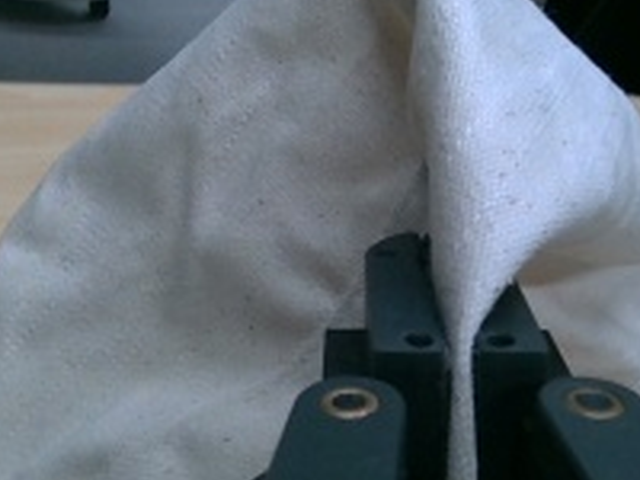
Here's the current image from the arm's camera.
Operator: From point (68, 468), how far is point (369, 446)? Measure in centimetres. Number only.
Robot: 9.4
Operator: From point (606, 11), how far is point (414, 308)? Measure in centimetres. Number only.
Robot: 158.7
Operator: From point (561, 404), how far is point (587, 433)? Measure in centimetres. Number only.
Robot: 0.5
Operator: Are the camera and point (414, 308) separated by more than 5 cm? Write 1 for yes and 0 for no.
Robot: 1
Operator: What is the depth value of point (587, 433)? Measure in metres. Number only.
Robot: 0.065
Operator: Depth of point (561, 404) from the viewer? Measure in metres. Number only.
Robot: 0.070
